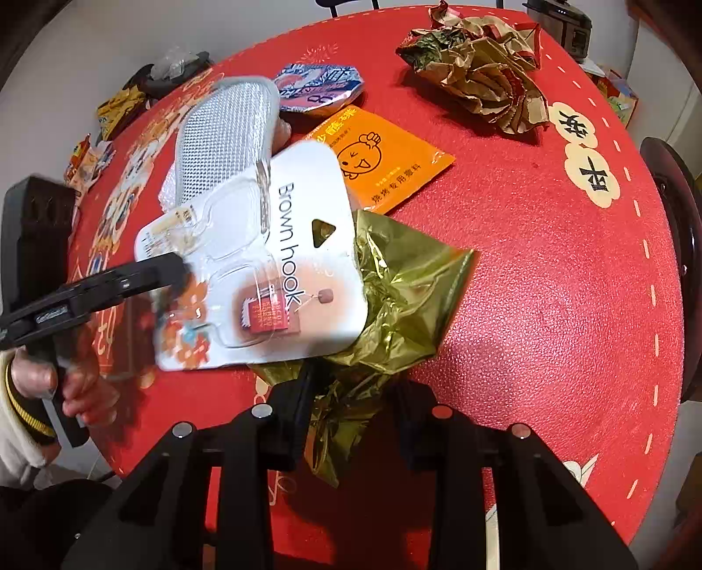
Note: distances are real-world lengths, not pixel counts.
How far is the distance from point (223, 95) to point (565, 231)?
0.773 feet

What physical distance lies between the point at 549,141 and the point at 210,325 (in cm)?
26.0

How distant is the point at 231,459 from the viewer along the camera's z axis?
0.177 ft

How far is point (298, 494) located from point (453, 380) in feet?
0.379

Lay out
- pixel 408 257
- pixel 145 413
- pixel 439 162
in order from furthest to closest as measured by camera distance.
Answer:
pixel 145 413, pixel 439 162, pixel 408 257

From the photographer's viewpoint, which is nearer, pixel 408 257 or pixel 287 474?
pixel 408 257

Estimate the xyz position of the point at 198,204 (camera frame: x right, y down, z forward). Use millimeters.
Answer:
(-93, -54, 141)

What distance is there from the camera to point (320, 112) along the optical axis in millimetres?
180

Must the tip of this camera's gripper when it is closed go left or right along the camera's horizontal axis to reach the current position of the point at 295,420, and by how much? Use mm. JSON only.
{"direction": "left", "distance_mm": 18}

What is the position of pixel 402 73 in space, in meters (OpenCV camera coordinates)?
(0.052, -0.212, 0.195)

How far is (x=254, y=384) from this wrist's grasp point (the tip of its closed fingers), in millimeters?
71

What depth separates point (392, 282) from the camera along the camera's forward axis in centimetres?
9.9

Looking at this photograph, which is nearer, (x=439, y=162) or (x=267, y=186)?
(x=267, y=186)

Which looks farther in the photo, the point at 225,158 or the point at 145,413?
the point at 145,413

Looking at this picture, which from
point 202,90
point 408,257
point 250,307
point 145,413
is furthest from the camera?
point 202,90

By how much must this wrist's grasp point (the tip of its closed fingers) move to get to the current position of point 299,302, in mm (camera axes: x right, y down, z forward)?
(-22, -32, -16)

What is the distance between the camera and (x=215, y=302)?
13.4 centimetres

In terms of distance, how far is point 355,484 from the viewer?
122 mm

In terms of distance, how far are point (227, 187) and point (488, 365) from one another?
17.0 centimetres

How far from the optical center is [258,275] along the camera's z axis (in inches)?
4.84

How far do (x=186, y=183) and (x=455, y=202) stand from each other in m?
0.173

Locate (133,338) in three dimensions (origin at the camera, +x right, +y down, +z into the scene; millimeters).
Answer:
(-228, 50, 215)

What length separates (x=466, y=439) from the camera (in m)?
0.060

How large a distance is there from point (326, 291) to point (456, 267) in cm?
5.2

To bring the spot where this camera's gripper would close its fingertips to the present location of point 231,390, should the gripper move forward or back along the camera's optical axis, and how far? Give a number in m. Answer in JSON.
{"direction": "forward", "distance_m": 0.032}

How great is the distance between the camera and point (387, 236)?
0.104m

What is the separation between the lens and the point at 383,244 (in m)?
0.104
